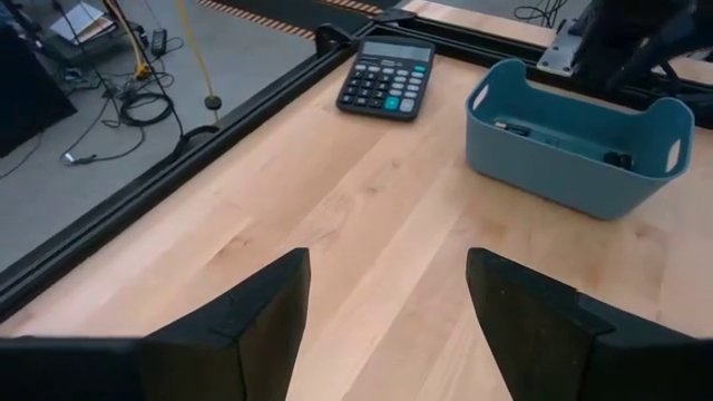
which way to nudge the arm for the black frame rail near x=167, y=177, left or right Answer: Left, as far as I can tell.
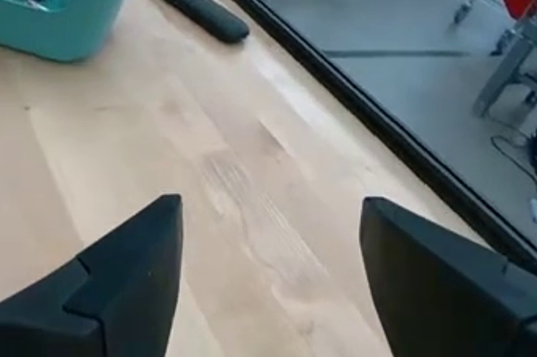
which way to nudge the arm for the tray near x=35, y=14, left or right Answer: Left, as far as I can tell.
